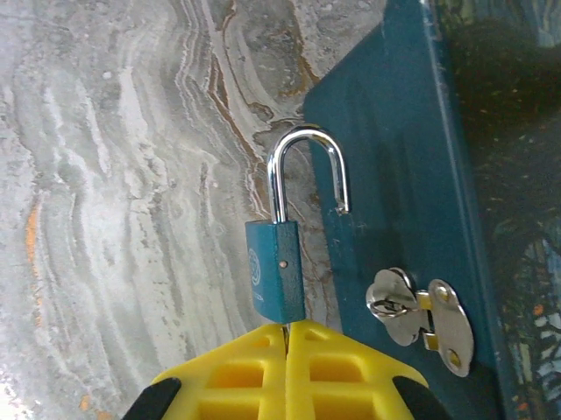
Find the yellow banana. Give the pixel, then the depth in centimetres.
I can't see the yellow banana here.
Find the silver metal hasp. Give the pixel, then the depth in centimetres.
(421, 317), 8.8 cm
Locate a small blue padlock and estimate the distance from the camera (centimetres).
(277, 267), 8.7 cm
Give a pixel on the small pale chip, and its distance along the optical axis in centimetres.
I'd need a view that shows the small pale chip, and this one doesn't.
